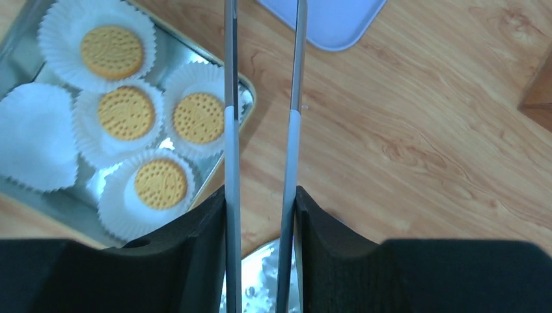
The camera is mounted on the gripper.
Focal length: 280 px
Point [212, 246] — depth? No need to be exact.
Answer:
0.10 meters
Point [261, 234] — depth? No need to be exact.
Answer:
0.30 meters
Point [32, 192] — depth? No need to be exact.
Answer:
0.24 meters
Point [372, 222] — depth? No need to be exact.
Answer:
0.32 meters
